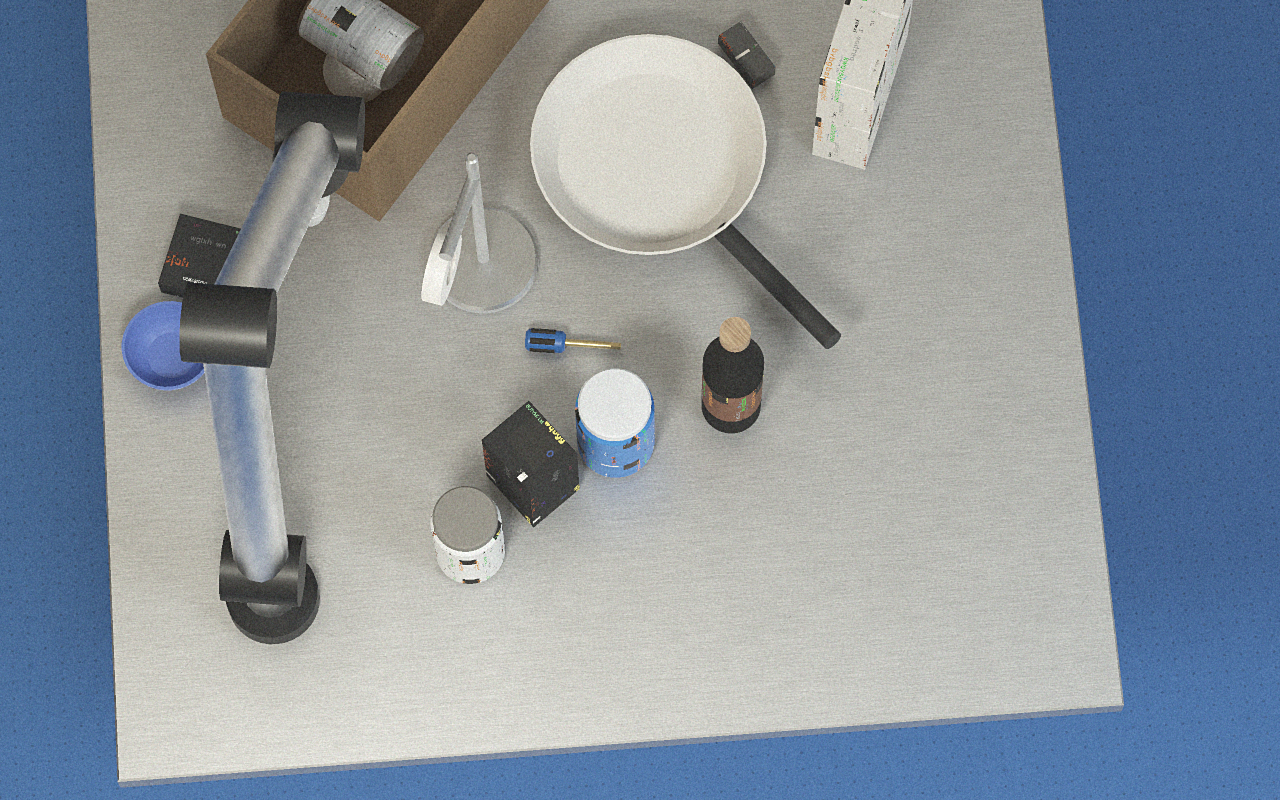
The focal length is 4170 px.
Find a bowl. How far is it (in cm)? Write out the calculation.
Position in the image: (158, 348)
Edges: (144, 308), (173, 389)
Size in the image = sqrt((173 - 144)^2 + (389 - 308)^2) = 86 px
Physical size: about 8.7 cm
Distance = focal length * physical size / size in the image = 4170 * 8.7 / 86 = 421.8 cm
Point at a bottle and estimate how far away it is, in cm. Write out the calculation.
Position in the image: (732, 378)
Edges: (702, 374), (762, 376)
Size in the image = sqrt((762 - 702)^2 + (376 - 374)^2) = 60 px
Physical size: about 5.8 cm
Distance = focal length * physical size / size in the image = 4170 * 5.8 / 60 = 403.1 cm
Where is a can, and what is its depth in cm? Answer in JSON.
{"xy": [363, 37], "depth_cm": 416.8}
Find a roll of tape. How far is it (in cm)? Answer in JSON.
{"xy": [439, 272], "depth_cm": 399.4}
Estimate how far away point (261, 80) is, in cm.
430.0
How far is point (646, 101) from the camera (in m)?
4.291
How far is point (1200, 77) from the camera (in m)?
5.207
